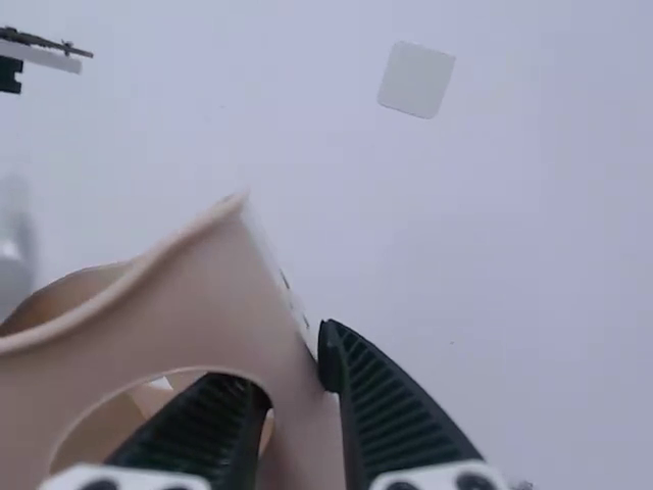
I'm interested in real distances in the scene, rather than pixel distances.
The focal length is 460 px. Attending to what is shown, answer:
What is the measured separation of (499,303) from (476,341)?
0.135 feet

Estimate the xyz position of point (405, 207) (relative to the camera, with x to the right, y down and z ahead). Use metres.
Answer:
(0.063, -0.034, 0.417)

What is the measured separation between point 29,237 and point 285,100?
31.3 cm

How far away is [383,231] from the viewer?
1.390 ft

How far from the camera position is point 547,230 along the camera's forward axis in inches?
15.64

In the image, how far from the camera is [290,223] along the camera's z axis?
1.437ft

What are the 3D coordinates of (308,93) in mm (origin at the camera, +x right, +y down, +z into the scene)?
(-25, -138, 419)

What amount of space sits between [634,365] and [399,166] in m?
0.270

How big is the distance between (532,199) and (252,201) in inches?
9.93

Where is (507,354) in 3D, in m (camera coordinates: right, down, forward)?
(0.156, 0.100, 0.421)

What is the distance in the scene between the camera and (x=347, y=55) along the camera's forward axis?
1.345 ft

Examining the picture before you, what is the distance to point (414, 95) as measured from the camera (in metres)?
0.404

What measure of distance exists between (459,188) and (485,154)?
35 millimetres

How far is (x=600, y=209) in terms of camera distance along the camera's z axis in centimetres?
38.7

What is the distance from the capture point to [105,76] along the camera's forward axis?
17.76 inches

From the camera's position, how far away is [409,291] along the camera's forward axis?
0.428 metres

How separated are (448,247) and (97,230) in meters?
0.352

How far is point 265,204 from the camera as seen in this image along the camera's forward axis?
0.439 m
